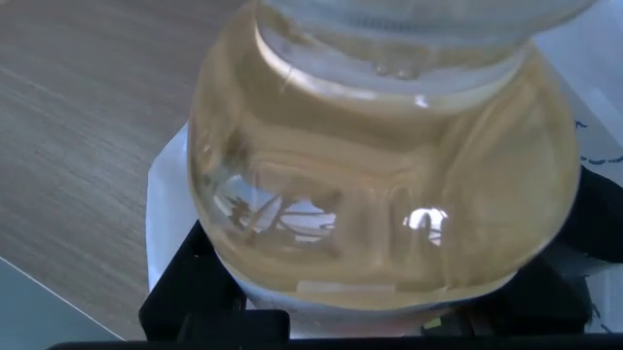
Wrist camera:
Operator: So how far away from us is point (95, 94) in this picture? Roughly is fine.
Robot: 32 centimeters.
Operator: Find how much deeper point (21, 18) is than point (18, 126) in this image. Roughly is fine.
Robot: 9 centimeters.
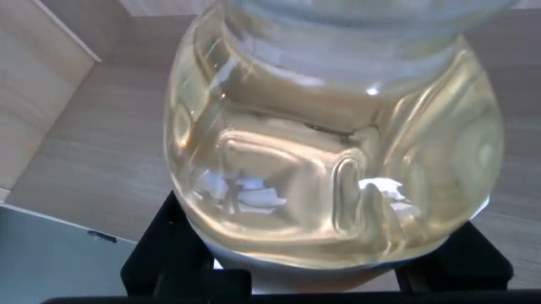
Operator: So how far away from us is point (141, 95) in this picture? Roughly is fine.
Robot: 56 centimeters.
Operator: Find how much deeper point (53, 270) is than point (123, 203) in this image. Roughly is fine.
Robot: 79 centimeters.
